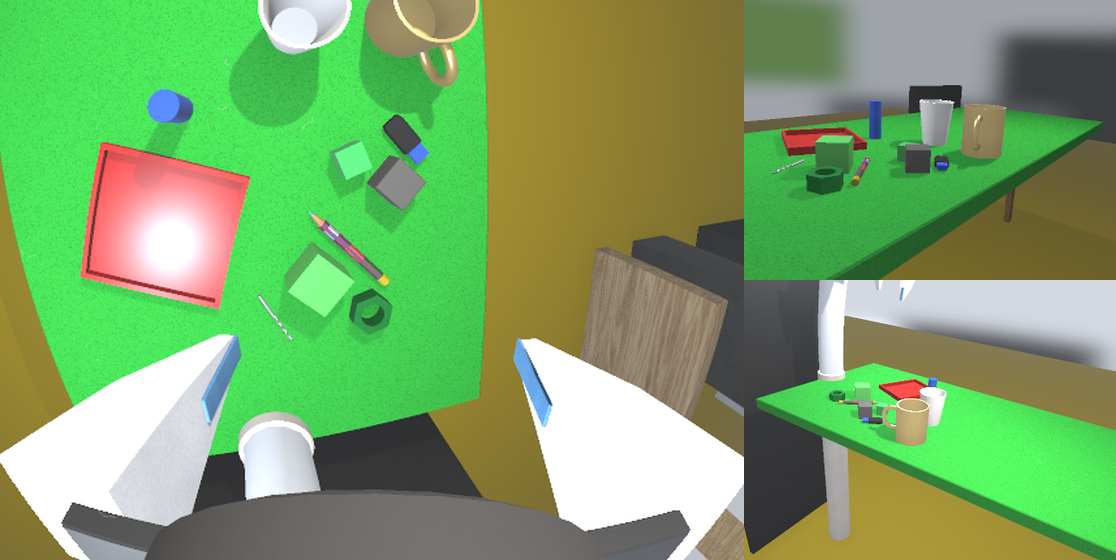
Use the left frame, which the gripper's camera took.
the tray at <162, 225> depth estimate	37 centimetres
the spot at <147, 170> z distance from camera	35 centimetres
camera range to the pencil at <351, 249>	42 centimetres
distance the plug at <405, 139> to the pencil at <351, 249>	12 centimetres
